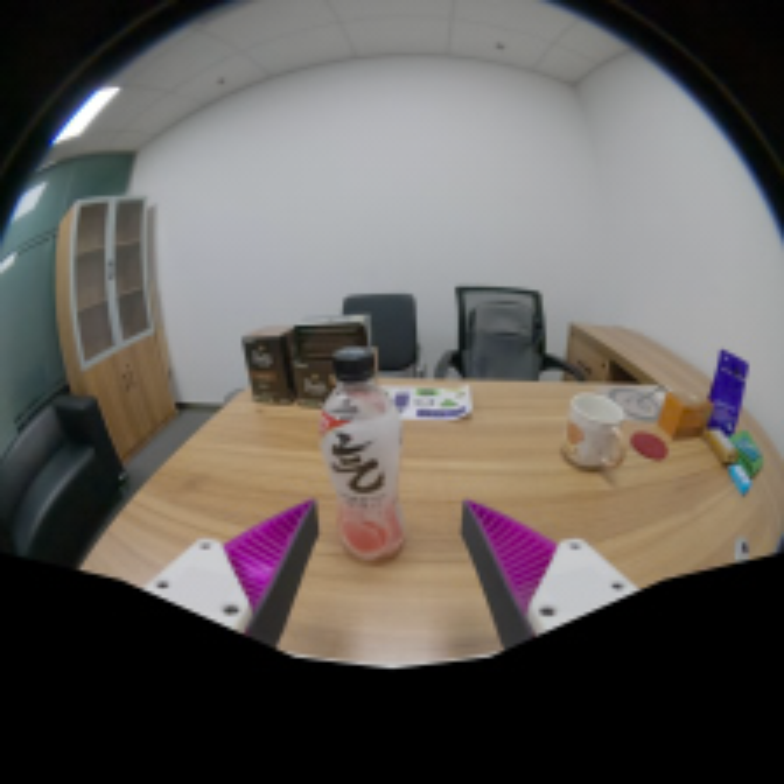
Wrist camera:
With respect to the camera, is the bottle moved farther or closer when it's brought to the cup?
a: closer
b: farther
b

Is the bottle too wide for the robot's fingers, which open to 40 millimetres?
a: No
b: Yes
b

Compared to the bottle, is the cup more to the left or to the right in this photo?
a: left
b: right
b

